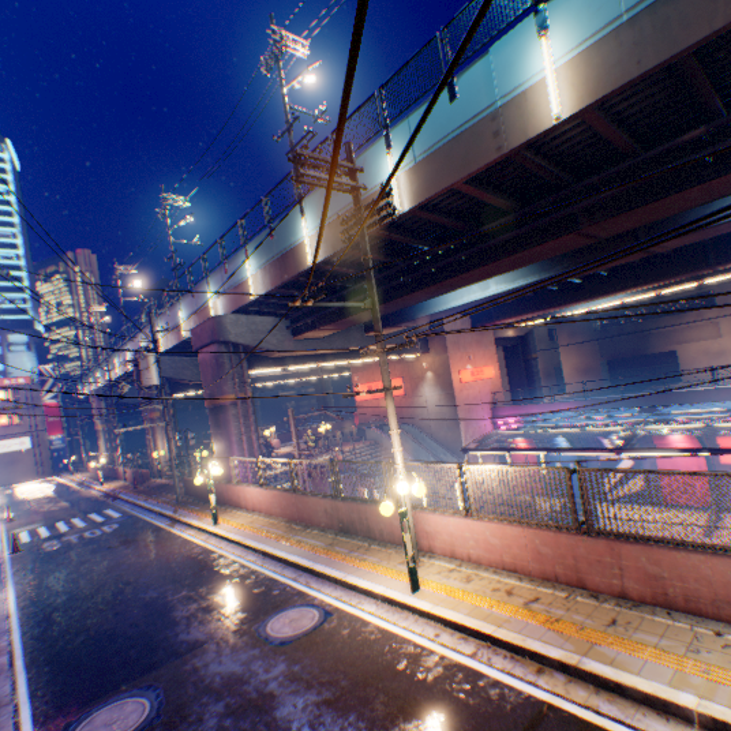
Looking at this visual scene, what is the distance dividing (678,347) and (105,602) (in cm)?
4986

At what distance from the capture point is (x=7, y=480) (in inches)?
2108

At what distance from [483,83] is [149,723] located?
14458 mm

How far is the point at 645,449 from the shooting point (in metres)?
15.1

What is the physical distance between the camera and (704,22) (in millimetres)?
7609

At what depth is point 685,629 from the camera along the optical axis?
19.9 ft

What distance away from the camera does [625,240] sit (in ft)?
54.6

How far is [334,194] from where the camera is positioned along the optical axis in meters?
15.8

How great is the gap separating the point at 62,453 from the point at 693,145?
6975 centimetres

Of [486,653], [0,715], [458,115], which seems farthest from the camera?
[458,115]

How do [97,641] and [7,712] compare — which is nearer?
[7,712]

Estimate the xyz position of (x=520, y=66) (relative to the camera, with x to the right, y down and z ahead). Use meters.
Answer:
(3.58, -6.86, 10.18)

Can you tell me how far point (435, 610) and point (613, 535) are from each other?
3.39 m

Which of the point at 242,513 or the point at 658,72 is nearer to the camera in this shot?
the point at 658,72

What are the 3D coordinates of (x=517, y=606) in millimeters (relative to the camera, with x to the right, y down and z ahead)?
(2695, 4254, 7445)

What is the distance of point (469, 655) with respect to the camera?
6.69 metres

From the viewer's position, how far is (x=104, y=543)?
1767 cm

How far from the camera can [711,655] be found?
5.48 metres

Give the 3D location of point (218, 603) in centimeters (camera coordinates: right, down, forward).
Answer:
(-344, 563, 1021)

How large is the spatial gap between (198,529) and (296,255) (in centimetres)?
1161

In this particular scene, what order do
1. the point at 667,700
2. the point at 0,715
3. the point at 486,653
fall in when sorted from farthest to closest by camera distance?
1. the point at 0,715
2. the point at 486,653
3. the point at 667,700

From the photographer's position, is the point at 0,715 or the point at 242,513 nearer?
the point at 0,715

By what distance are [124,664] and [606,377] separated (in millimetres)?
52493
